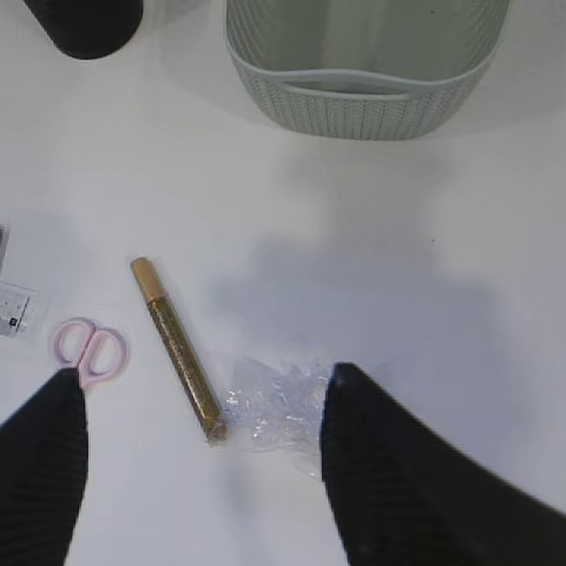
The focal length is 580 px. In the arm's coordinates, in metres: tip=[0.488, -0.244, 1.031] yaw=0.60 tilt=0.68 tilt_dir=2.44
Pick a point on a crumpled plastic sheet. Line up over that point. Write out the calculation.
Crumpled plastic sheet: pixel (280, 407)
Where the gripper would land: (276, 386)
Gap right in the picture ~ 0.002 m
Gap up in the picture ~ -0.012 m
Picture right, in the arm's axes = (cos(yaw), sin(yaw)) = (cos(0.60), sin(0.60)) = (0.825, 0.565)
Picture up, in the arm's axes = (-sin(yaw), cos(yaw)) = (-0.565, 0.825)
Move = gap right * picture right + gap up * picture up = 0.002 * (0.825, 0.565) + (-0.012) * (-0.565, 0.825) = (0.008, -0.009) m
Target = tip + move = (0.488, -0.244) + (0.008, -0.009) = (0.496, -0.253) m
Distance to move = sqrt(0.008**2 + (-0.009)**2) = 0.012 m
Lined up before moving (within 0.02 m)? 0.012 < 0.02, so yes
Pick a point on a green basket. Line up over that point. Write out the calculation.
Green basket: pixel (364, 53)
Where the gripper would land: (276, 386)
Gap right in the picture ~ 0.069 m
Gap up in the picture ~ 0.224 m
Picture right, in the arm's axes = (cos(yaw), sin(yaw)) = (cos(0.60), sin(0.60)) = (0.825, 0.565)
Picture up, in the arm's axes = (-sin(yaw), cos(yaw)) = (-0.565, 0.825)
Move = gap right * picture right + gap up * picture up = 0.069 * (0.825, 0.565) + 0.224 * (-0.565, 0.825) = (-0.070, 0.224) m
Target = tip + move = (0.488, -0.244) + (-0.070, 0.224) = (0.418, -0.020) m
Distance to move = sqrt((-0.070)**2 + 0.224**2) = 0.235 m
Lined up before moving (within 0.02 m)? 0.235 >= 0.02, so no
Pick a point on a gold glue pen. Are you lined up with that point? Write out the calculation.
Gold glue pen: pixel (176, 349)
Where the gripper would land: (276, 386)
Gap right in the picture ~ -0.061 m
Gap up in the picture ~ 0.024 m
Picture right, in the arm's axes = (cos(yaw), sin(yaw)) = (cos(0.60), sin(0.60)) = (0.825, 0.565)
Picture up, in the arm's axes = (-sin(yaw), cos(yaw)) = (-0.565, 0.825)
Move = gap right * picture right + gap up * picture up = -0.061 * (0.825, 0.565) + 0.024 * (-0.565, 0.825) = (-0.064, -0.015) m
Target = tip + move = (0.488, -0.244) + (-0.064, -0.015) = (0.424, -0.259) m
Distance to move = sqrt((-0.064)**2 + (-0.015)**2) = 0.066 m
Lined up (within 0.02 m)? 0.066 >= 0.02, so no
